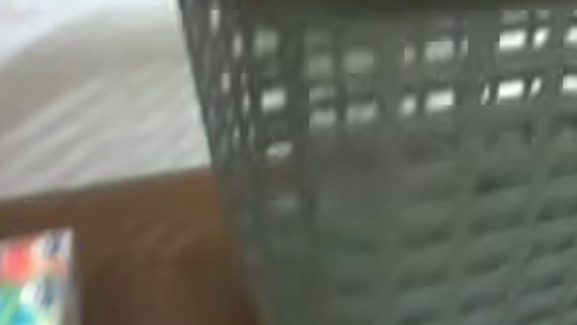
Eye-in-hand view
So how far is the point at (x=332, y=193) from the point at (x=562, y=169) (millimetres)?
Answer: 106mm
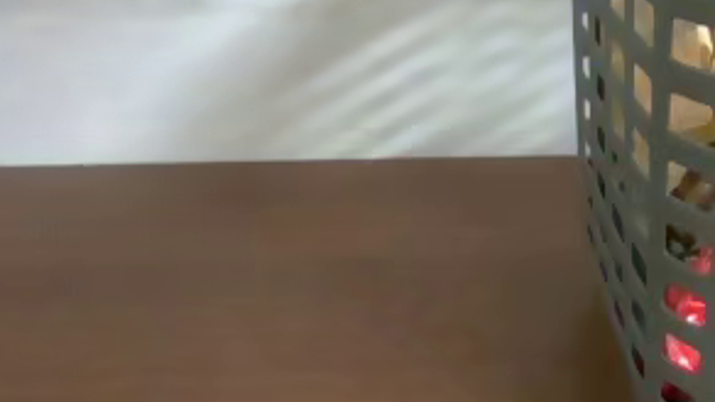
So how far is the point at (x=299, y=253) from the point at (x=94, y=185) (millimetres)?
Answer: 190mm
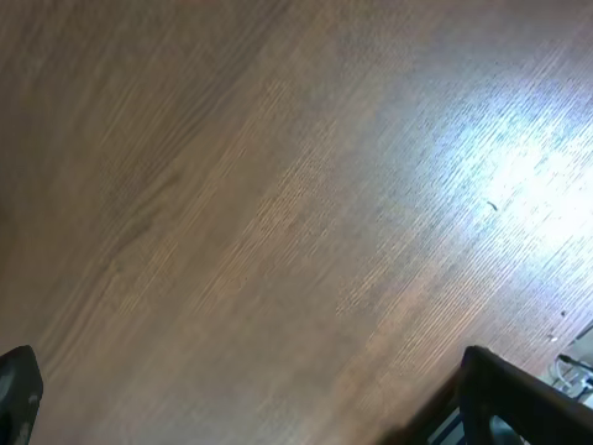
So how far is the point at (x=209, y=174) from the point at (x=214, y=40) (millimetres)?
Answer: 103mm
